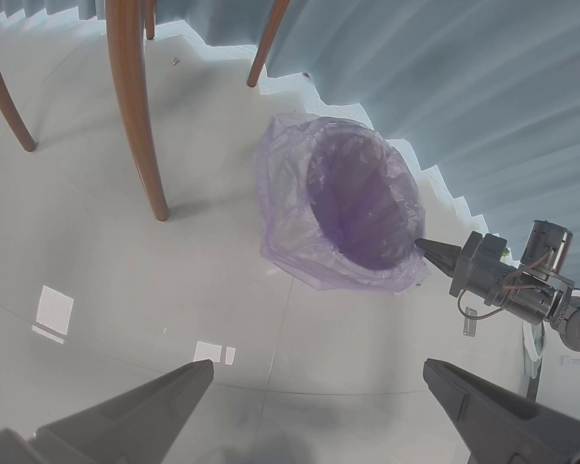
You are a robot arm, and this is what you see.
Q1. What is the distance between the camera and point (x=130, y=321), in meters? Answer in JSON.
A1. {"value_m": 0.36}

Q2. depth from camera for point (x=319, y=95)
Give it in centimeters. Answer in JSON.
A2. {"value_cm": 62}

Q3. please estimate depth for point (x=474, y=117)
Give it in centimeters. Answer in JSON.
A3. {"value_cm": 51}

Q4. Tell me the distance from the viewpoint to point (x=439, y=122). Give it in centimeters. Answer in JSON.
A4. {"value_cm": 57}

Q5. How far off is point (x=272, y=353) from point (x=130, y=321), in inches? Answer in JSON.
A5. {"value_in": 12}

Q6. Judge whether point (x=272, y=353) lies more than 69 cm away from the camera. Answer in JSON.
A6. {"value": false}

